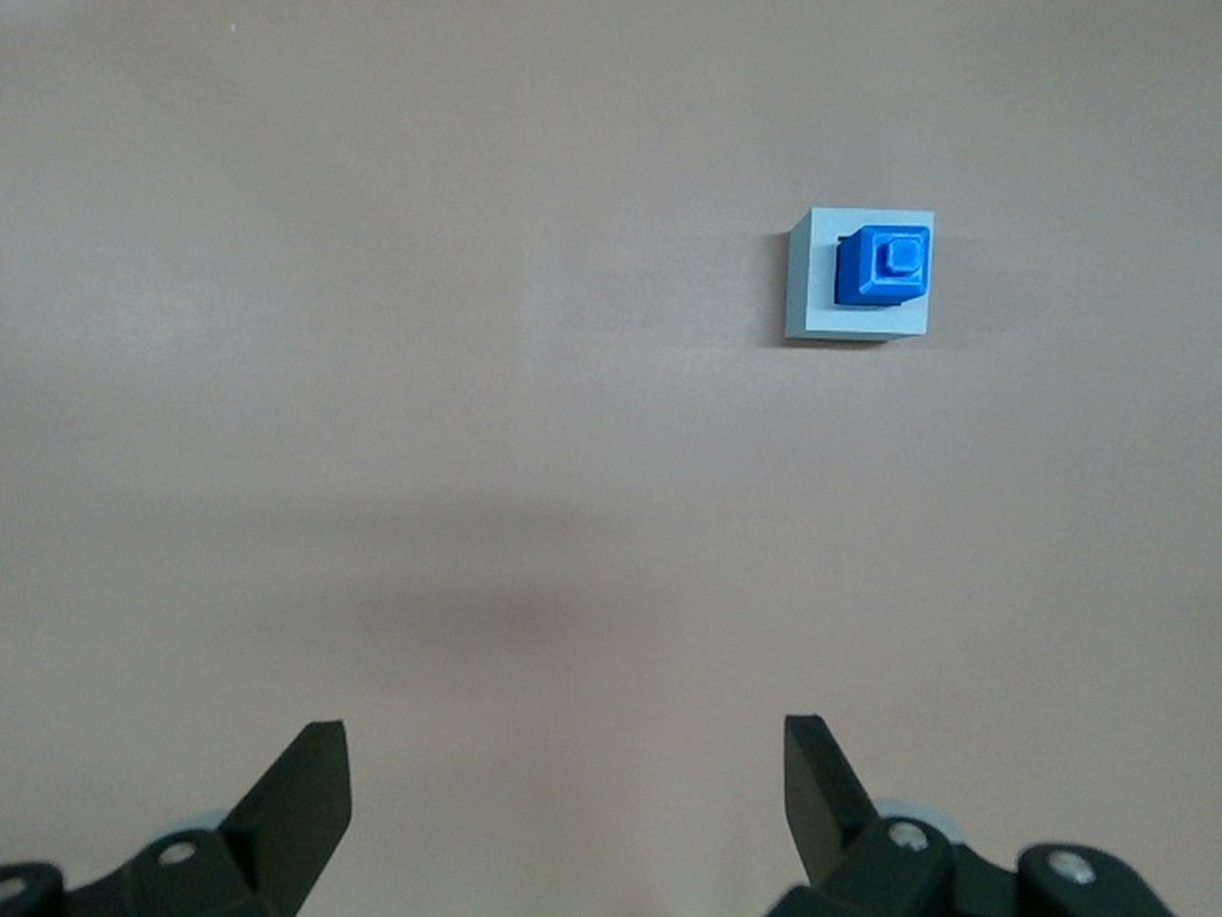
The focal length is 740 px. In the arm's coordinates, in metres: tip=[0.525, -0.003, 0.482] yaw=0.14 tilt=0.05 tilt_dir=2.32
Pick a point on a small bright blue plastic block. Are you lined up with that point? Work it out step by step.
Small bright blue plastic block: at (884, 247)
Going straight down, the gripper lands at: (627, 471)
Offset right in the picture ~ 0.182 m
Offset up in the picture ~ 0.164 m
Picture right, in the arm's axes = (cos(yaw), sin(yaw)) = (cos(0.14), sin(0.14)) = (0.990, 0.140)
Picture up, in the arm's axes = (-sin(yaw), cos(yaw)) = (-0.140, 0.990)
Move = offset right * picture right + offset up * picture up = 0.182 * (0.990, 0.140) + 0.164 * (-0.140, 0.990) = (0.157, 0.188) m
Target = tip + move = (0.525, -0.003) + (0.157, 0.188) = (0.682, 0.185) m
Length of the move = sqrt(0.157**2 + 0.188**2) = 0.245 m
Lined up (within 0.02 m)? 0.245 >= 0.02, so no
